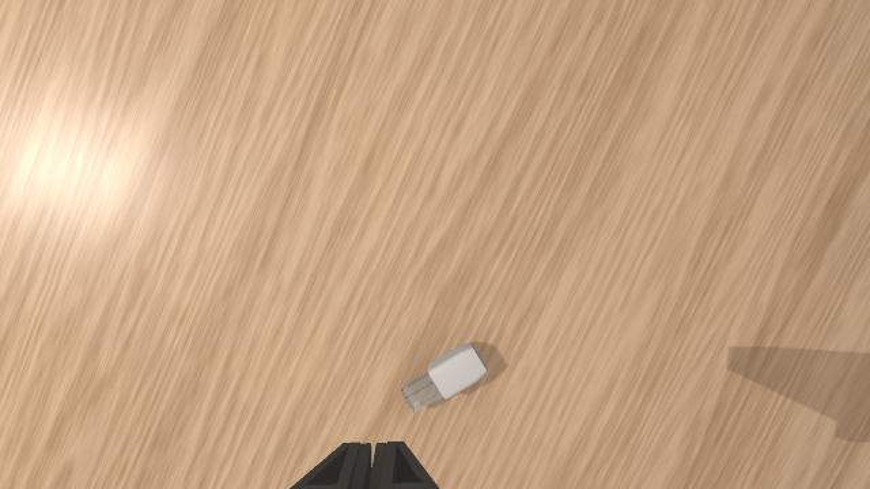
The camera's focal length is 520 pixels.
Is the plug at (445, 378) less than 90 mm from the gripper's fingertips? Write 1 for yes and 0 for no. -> 0
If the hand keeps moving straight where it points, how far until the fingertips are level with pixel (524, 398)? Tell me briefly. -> Looks like 129 mm.
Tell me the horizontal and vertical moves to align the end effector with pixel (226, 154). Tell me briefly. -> The offset is 75 mm left and 59 mm up.
